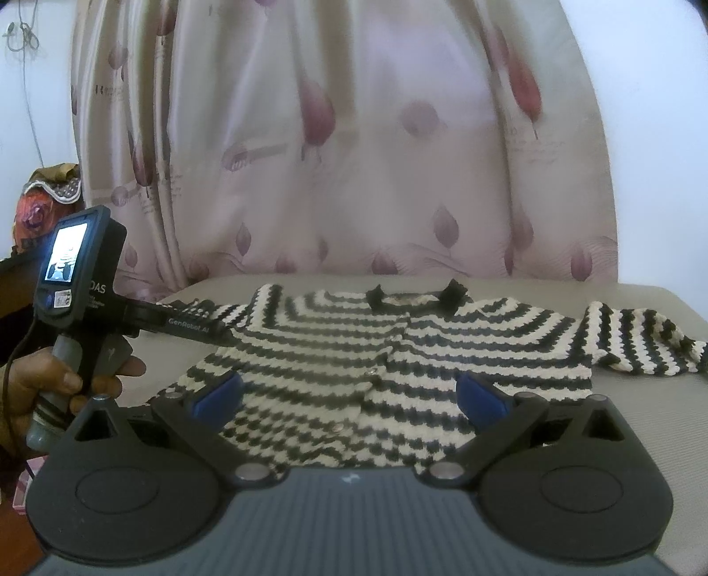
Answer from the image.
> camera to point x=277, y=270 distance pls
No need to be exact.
83 cm
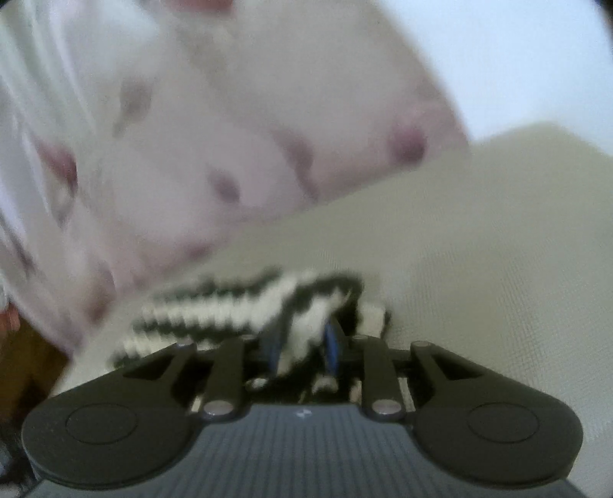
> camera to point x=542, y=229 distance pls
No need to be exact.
18 cm
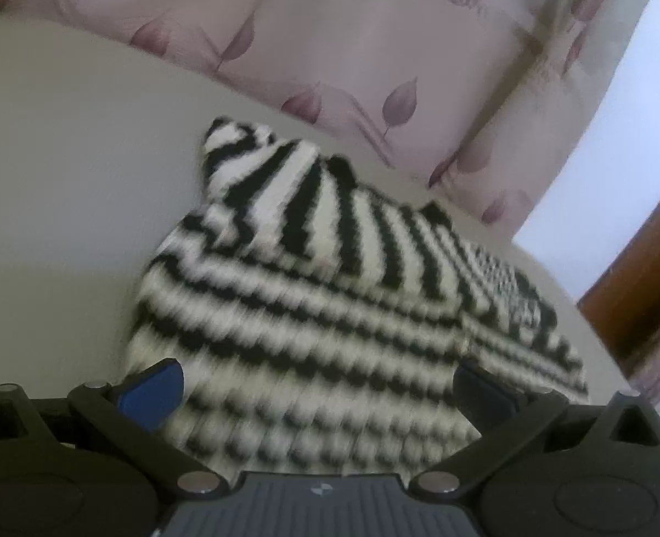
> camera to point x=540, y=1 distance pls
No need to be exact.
50 cm
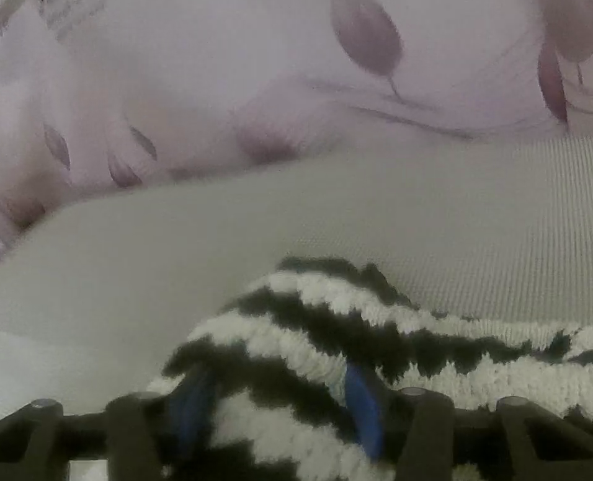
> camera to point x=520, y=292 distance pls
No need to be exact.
21 cm
